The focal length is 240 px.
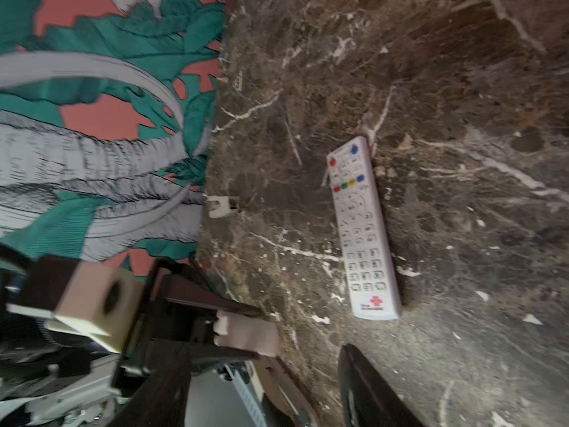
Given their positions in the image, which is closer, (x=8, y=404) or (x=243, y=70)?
(x=8, y=404)

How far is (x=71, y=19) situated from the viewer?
0.455 m

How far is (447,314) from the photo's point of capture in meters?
0.223

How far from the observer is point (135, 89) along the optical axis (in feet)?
1.793

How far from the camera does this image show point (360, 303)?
0.264m

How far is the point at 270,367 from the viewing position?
39.0 cm

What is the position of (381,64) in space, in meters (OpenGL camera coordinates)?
(0.104, 0.152, -0.278)

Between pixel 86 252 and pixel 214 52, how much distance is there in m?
0.593

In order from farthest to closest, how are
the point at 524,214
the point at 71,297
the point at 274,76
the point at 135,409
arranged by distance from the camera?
the point at 274,76 > the point at 524,214 > the point at 71,297 > the point at 135,409

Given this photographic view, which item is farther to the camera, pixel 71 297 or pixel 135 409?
pixel 71 297

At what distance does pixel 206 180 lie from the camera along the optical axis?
646 mm

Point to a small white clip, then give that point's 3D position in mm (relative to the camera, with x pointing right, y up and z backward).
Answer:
(219,206), at (-145, 12, -518)

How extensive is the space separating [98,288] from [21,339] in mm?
104

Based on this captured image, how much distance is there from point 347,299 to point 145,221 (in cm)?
57.8

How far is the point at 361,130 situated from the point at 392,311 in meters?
0.190

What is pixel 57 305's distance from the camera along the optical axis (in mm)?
109

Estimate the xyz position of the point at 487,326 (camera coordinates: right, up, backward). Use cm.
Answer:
(16.0, -8.4, -20.3)

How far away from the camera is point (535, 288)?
18.5cm
